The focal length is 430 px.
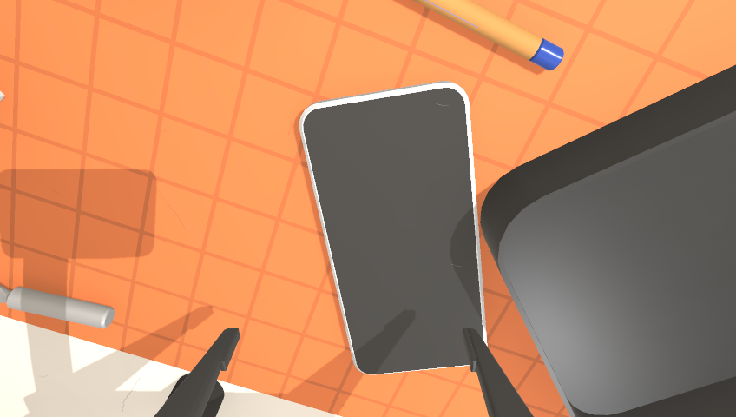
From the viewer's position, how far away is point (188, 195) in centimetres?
20.7

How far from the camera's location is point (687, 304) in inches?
8.54

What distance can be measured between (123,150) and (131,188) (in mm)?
18

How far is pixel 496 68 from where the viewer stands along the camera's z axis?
17.9cm

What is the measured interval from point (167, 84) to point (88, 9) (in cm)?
4.0

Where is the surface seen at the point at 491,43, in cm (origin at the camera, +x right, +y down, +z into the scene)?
(5.0, -6.7, 17.5)

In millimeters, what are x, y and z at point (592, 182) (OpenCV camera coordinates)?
(101, -12, 194)

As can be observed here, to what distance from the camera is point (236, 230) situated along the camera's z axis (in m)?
0.21

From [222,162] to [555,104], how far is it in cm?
15.0

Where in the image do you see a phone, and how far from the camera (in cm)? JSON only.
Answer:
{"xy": [399, 222], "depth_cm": 20.0}

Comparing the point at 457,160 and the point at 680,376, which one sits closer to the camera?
the point at 457,160

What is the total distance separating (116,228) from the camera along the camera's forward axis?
216 mm

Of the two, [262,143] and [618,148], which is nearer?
[618,148]

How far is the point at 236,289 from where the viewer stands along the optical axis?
0.23 metres

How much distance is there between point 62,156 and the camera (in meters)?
0.20

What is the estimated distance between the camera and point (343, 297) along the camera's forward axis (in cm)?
21.7

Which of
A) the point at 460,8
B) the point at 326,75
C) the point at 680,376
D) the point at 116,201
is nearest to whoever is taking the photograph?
the point at 460,8

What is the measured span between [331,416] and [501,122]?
0.650 ft
